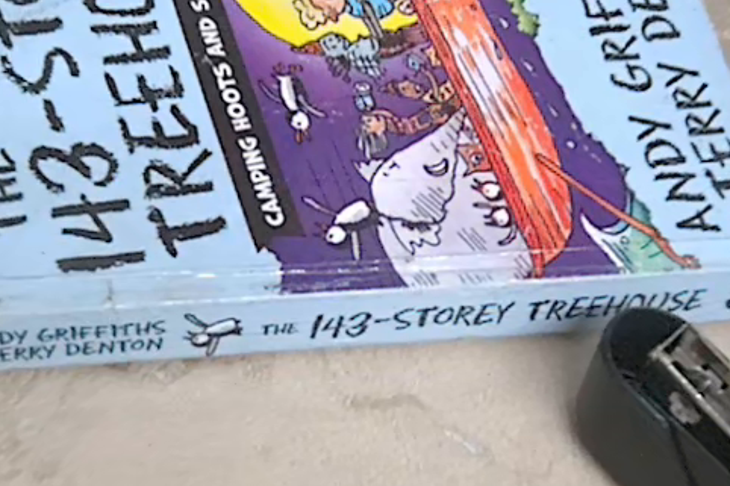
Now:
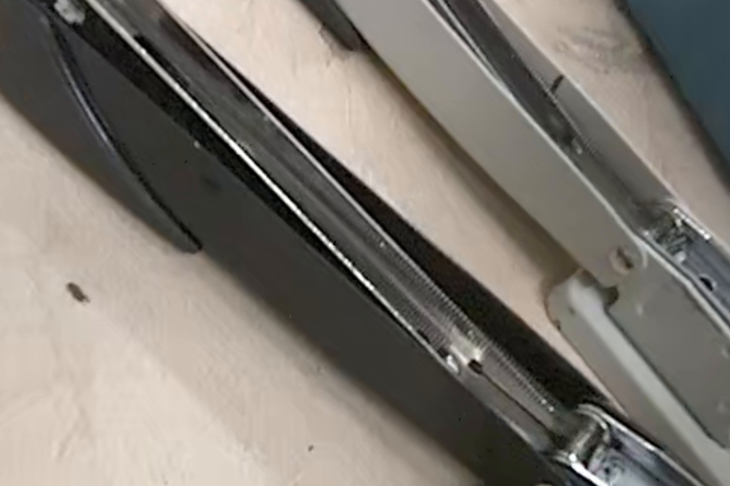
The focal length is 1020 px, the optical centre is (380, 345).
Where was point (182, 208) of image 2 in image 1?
out of view
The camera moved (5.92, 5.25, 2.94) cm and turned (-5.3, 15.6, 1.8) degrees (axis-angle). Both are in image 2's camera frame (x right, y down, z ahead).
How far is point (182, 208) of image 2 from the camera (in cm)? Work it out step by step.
Same point in image 1: out of view, so can't triangulate
Depth by eye ≈ 19.6 cm
